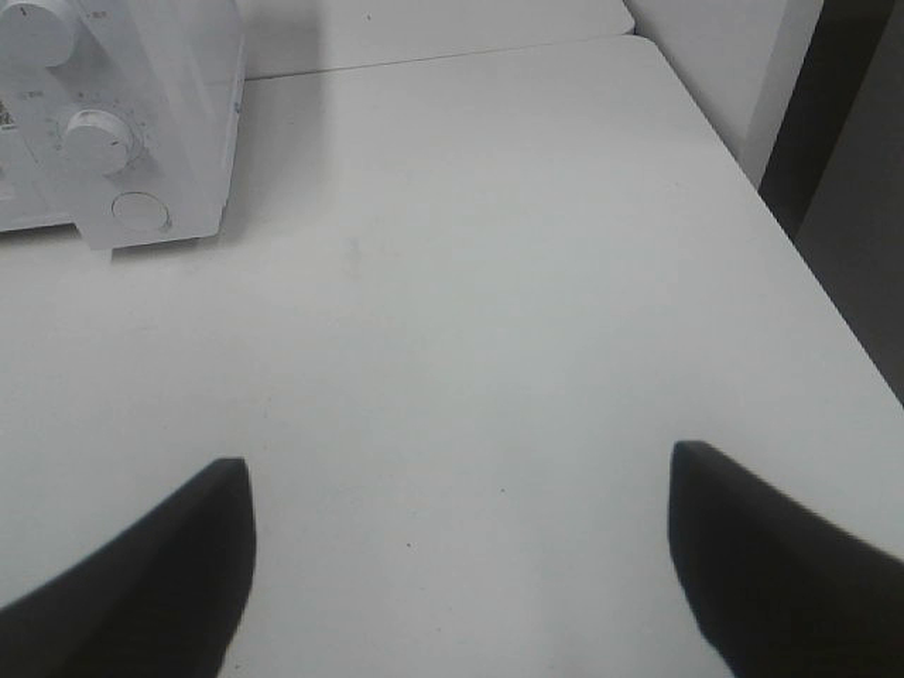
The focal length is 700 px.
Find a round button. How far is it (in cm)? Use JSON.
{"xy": [99, 140], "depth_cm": 42.7}
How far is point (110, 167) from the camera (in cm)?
44.1
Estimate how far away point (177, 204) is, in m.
0.487
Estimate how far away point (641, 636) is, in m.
0.325
